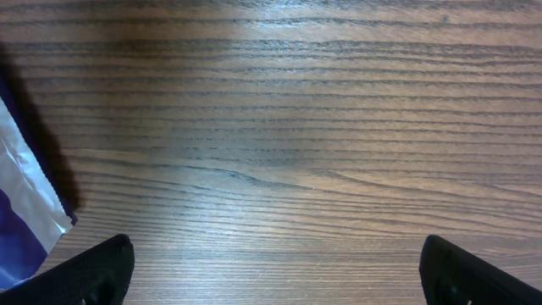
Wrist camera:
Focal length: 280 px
the purple packet sideways distance from gripper - Left 109mm.
estimated depth of the purple packet - 128mm.
